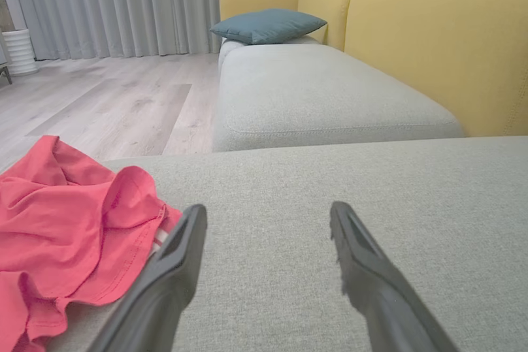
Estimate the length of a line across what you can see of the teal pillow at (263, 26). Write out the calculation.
Actual size ≈ 64.7 cm
Opposite edges: (210, 29), (325, 23)
Size in pixels = √((325 − 210)² + (29 − 23)²) = 115 px
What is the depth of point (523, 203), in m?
0.333
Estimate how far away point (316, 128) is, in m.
0.667
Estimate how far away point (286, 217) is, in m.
0.328
